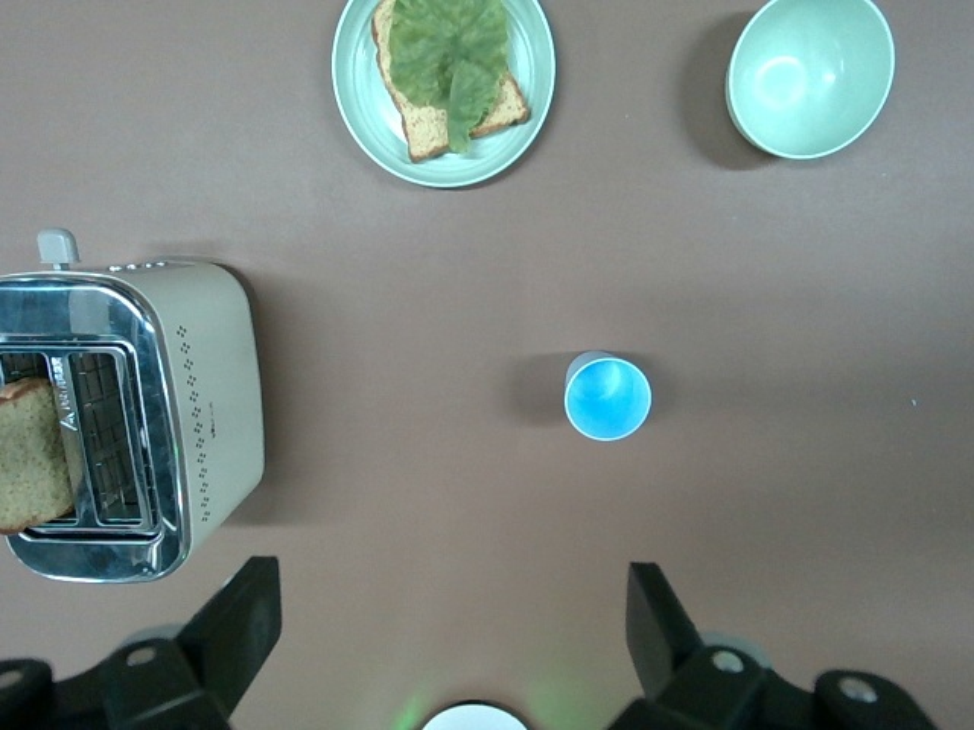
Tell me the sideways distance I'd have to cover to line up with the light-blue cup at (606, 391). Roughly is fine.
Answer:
Right 12cm.
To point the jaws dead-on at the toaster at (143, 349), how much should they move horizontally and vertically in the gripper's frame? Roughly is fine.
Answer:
Left 25cm, then up 6cm.
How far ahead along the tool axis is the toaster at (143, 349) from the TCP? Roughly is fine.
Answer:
27cm.
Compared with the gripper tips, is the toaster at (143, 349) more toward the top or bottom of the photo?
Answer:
Top.
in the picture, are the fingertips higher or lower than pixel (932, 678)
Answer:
Higher.
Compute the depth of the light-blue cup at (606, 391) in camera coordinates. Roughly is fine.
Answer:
59cm.
